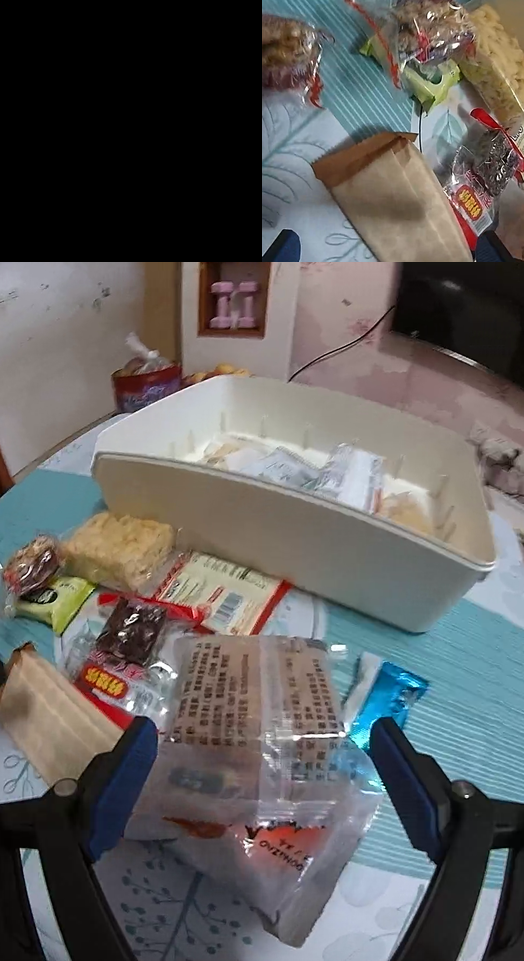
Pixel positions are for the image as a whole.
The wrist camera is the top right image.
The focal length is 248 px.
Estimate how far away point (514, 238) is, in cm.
17.2
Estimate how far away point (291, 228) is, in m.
0.141
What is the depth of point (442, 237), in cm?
15.2
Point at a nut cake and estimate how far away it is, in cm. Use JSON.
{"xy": [274, 55], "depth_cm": 10.5}
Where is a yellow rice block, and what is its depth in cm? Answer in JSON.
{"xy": [500, 64], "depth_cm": 14.9}
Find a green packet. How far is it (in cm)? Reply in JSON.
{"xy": [427, 83], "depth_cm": 14.8}
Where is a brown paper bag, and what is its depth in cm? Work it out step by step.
Position in the image: (398, 212)
Endpoints: (360, 237), (443, 190)
Apparent size = sqrt((443 - 360)^2 + (237 - 190)^2) = 95 px
Physical size ≈ 6.0 cm
Depth = focal length * physical size / apparent size = 248 * 6.0 / 95 = 15.7 cm
